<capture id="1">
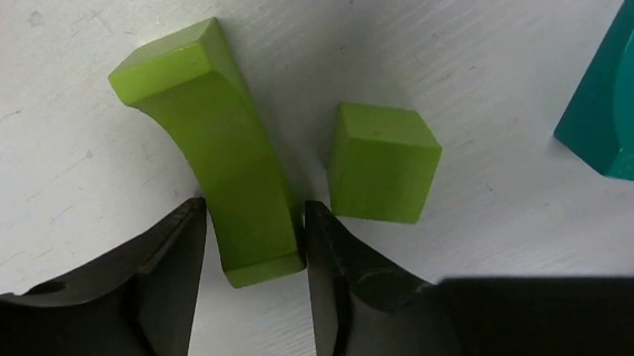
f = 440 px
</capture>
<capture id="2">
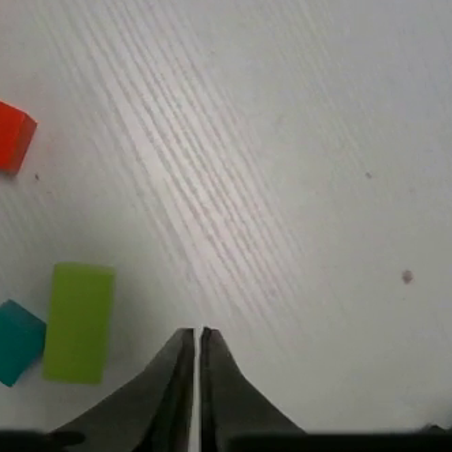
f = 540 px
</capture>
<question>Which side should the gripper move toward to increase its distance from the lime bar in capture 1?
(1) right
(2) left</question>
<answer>1</answer>
